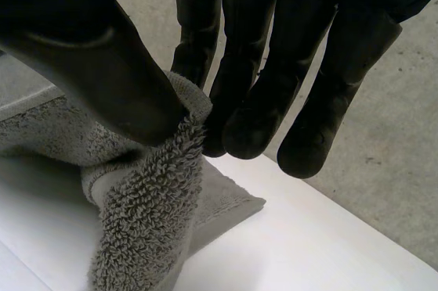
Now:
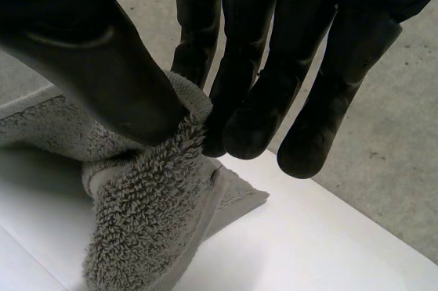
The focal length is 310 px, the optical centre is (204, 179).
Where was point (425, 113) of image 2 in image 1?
[420, 118]
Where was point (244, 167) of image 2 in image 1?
[239, 173]
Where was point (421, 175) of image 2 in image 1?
[417, 180]
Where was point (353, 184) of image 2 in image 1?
[350, 189]
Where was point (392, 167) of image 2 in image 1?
[388, 172]
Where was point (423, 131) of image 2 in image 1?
[418, 136]
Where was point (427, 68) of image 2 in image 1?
[420, 74]
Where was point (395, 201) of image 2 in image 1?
[391, 205]
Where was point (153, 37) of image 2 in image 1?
[150, 44]
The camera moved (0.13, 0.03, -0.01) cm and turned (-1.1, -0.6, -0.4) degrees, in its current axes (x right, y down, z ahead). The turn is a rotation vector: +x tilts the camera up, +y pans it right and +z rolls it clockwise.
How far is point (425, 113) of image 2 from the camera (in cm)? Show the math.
In image 1: (420, 118)
Lens distortion: small
Corrected for the turn = (420, 118) rotated by (1.1, 0.6, 0.4) degrees = (426, 113)
Shift in x = 426 − 425 = 1 px, too small to triangulate
Estimated depth ≈ 53.0 cm
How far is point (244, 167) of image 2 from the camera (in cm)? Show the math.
In image 1: (239, 173)
Lens distortion: small
Corrected for the turn = (239, 173) rotated by (1.1, 0.6, 0.4) degrees = (242, 167)
Shift in x = 242 − 244 = -2 px, too small to triangulate
Estimated depth ≈ 52.4 cm
